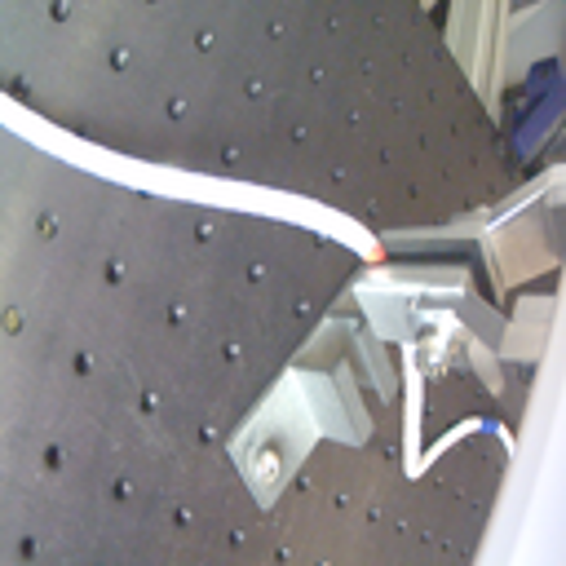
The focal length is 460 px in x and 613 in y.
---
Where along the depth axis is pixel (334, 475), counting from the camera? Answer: 20.1 centimetres.
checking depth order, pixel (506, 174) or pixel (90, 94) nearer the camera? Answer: Pixel (90, 94).
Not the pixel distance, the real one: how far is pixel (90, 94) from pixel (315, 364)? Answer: 10.9 centimetres.
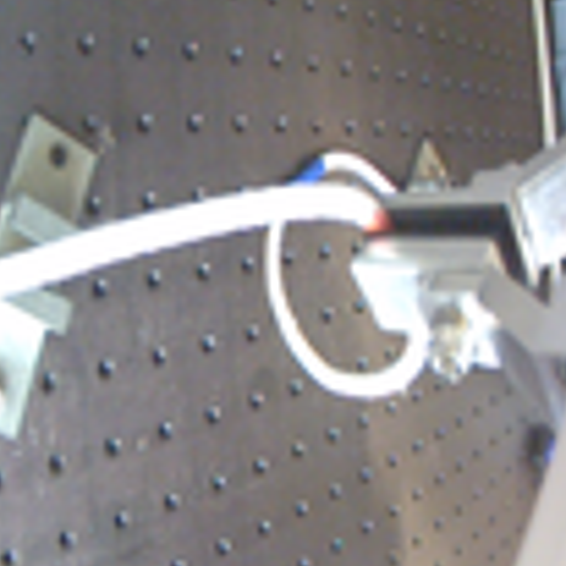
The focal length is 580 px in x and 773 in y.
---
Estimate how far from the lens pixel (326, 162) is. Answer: 29.1 centimetres.
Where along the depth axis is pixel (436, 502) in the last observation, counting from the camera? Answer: 37.6 centimetres.
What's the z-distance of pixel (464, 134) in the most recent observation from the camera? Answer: 39.2 centimetres.
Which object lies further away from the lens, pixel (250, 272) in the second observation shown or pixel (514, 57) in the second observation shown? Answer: Pixel (514, 57) in the second observation shown.
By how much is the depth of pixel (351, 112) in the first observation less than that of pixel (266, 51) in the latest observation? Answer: 6.3 centimetres.
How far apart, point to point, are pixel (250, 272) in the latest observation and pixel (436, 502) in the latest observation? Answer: 19.7 centimetres.
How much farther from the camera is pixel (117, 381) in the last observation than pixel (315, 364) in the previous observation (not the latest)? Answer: 5.5 centimetres.
